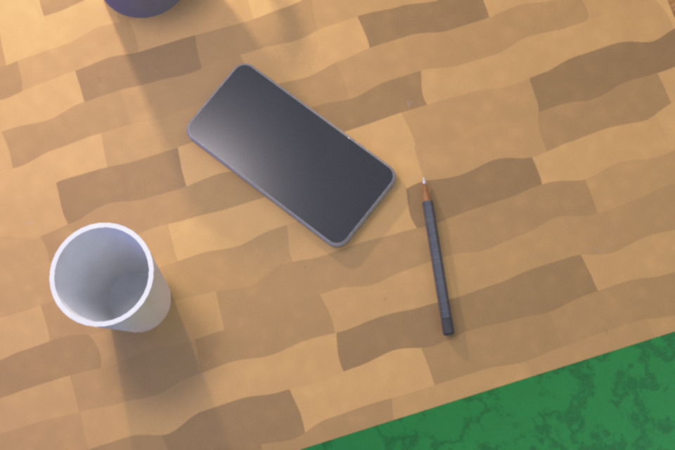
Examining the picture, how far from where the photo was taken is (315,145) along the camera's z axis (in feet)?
2.662

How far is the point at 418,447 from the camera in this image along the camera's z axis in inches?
56.52

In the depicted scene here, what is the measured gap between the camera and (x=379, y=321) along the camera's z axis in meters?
0.785

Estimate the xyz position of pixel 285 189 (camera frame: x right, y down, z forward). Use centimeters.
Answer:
(-3.9, -2.6, 80.5)

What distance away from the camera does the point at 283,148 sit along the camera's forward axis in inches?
32.00

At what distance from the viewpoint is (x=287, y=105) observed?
82.1 centimetres

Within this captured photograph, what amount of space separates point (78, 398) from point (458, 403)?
75.2cm

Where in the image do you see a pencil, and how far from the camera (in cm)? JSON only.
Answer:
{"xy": [436, 262], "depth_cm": 78.4}

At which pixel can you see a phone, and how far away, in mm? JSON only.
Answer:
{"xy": [291, 155], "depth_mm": 811}

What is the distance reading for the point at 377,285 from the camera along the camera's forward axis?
79.1 centimetres

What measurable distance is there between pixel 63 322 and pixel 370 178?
249 mm

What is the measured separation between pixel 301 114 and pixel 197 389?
216 millimetres

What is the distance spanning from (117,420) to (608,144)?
1.343ft

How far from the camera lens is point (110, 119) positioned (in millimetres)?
837

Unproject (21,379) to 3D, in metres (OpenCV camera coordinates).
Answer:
(-0.230, 0.112, 0.794)

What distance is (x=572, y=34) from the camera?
0.826 meters

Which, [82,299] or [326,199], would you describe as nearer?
[82,299]

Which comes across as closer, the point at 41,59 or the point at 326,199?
the point at 326,199
